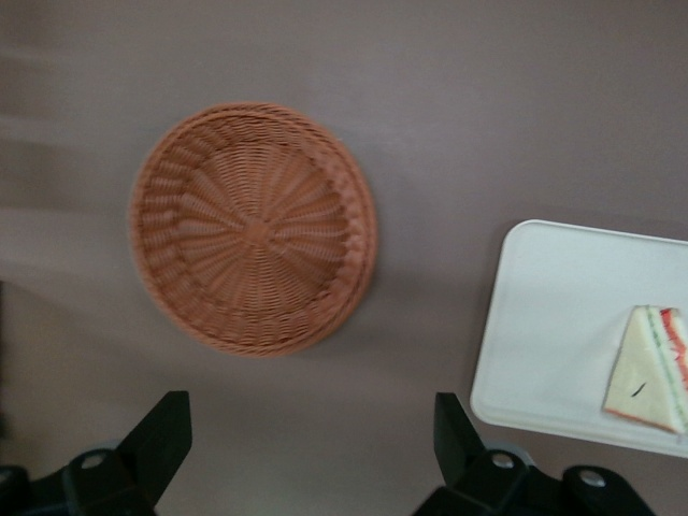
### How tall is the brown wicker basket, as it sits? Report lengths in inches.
2.4

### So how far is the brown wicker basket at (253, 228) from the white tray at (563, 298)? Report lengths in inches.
15.4

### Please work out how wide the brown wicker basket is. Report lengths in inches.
11.4

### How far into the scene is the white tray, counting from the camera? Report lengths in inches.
19.9

